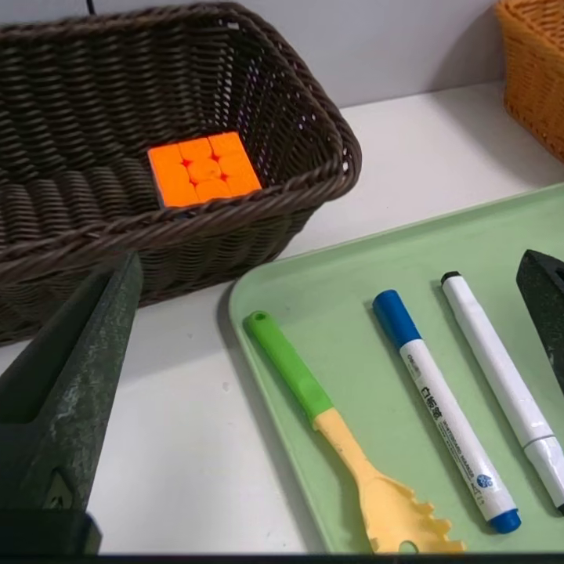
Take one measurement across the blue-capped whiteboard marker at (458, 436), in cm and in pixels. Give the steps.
Real size ≈ 14.1 cm
Endpoints: (379, 294), (511, 531)
Size in the image = √((511 − 379)² + (531 − 294)²) = 271 px
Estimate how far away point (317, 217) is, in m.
0.377
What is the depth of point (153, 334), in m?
0.306
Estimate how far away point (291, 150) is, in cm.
32.2
